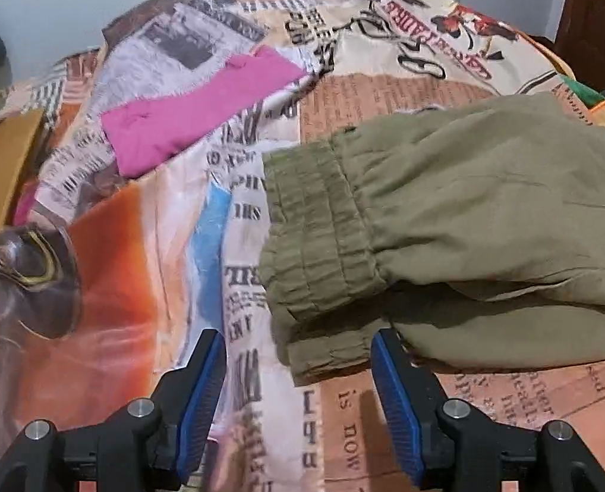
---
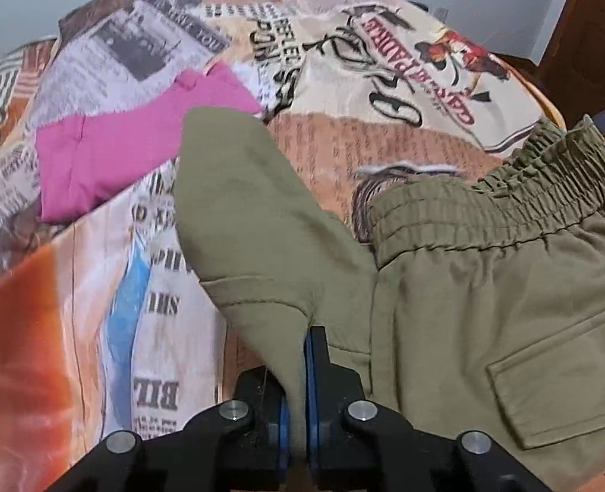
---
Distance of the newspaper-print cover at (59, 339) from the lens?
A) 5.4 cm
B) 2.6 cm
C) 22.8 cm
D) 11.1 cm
C
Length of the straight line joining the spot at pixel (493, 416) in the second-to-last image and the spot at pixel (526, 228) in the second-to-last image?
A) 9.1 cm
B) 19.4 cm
A
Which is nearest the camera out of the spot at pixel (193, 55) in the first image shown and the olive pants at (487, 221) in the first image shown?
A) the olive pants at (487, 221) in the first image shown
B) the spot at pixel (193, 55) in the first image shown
A
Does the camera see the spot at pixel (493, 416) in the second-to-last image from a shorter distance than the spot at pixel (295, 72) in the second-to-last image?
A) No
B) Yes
B
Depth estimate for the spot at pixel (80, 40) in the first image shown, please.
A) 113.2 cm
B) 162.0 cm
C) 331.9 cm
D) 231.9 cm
A
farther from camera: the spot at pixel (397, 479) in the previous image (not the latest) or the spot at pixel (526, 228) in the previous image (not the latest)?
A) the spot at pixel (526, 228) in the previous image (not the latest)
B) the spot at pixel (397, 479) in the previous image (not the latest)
A
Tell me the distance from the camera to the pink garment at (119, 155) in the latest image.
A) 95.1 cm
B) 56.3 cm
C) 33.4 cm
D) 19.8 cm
C
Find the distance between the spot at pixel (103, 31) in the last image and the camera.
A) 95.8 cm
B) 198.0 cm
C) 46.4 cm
C
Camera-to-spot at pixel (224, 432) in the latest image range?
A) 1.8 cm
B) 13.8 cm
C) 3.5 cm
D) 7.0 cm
D
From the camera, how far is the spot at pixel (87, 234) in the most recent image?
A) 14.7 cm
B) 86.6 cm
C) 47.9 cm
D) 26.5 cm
D
